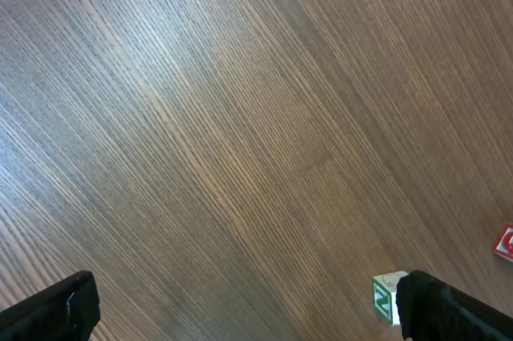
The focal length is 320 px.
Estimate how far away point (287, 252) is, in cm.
26.0
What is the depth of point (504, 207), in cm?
28.8
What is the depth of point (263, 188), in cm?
25.0
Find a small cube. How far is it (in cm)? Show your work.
Pixel: (383, 282)
Edge pixels: (383, 317), (391, 273)
Apparent size = √((391 - 383)² + (317 - 273)²) = 45 px
Actual size ≈ 3.8 cm
Depth = focal length · actual size / apparent size = 320 · 3.8 / 45 = 27.0 cm
